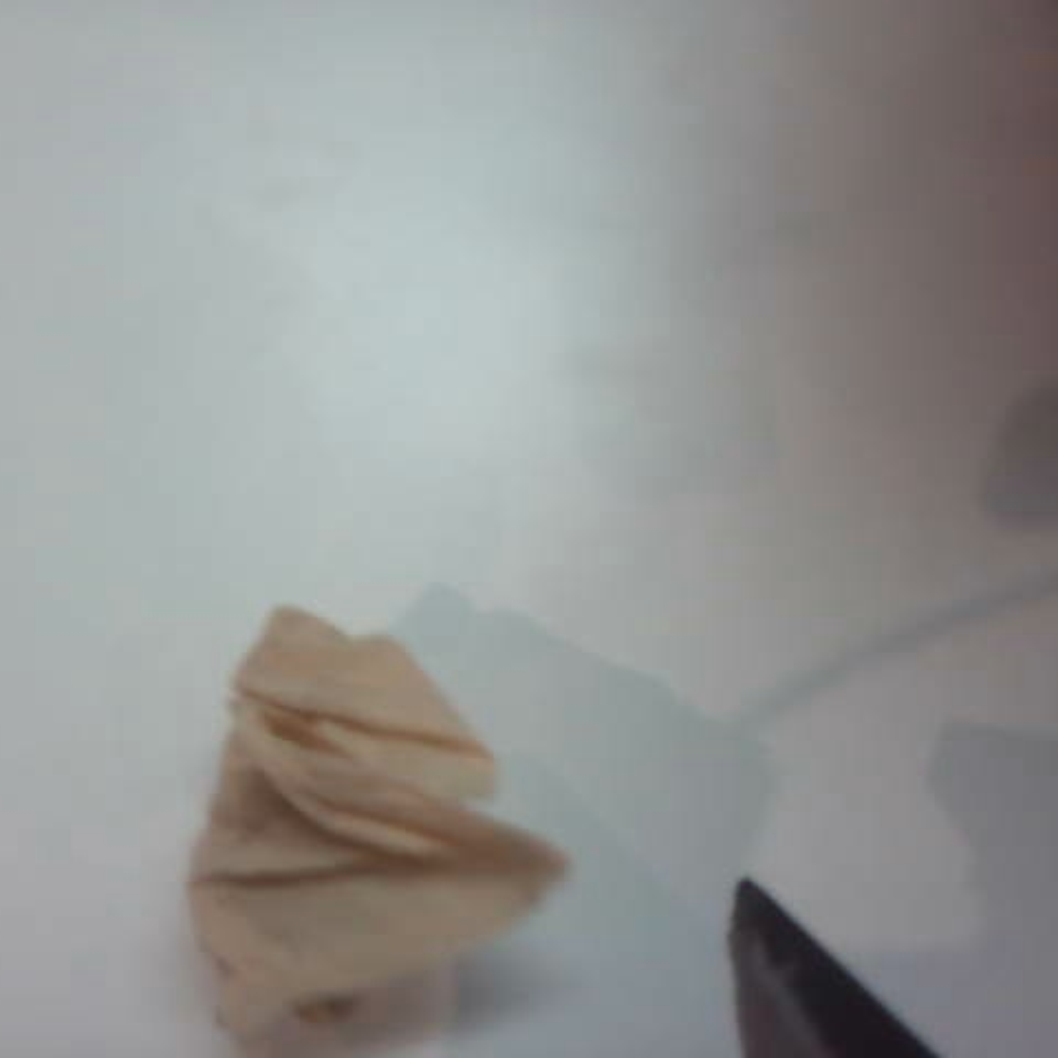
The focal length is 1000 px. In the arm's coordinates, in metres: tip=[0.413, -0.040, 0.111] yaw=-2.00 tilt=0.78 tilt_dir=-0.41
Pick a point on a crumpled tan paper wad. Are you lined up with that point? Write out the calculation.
Crumpled tan paper wad: pixel (360, 847)
Where the gripper would land if lowered straight down: (372, 901)
Error right in the image ≈ -0.002 m
Error up in the image ≈ 0.007 m
Image right, in the arm's axes = (cos(yaw), sin(yaw)) = (cos(-2.00), sin(-2.00)) = (-0.416, -0.909)
Image up, in the arm's axes = (-sin(yaw), cos(yaw)) = (0.909, -0.416)
Move = error right × image right + error up × image up = -0.002 × (-0.416, -0.909) + 0.007 × (0.909, -0.416) = (0.007, -0.001) m
Target = tip + move = (0.413, -0.040) + (0.007, -0.001) = (0.420, -0.041) m
Length of the move = √(0.007² + (-0.001)²) = 0.007 m
Lined up (within 0.02 m)? 0.007 < 0.02, so yes
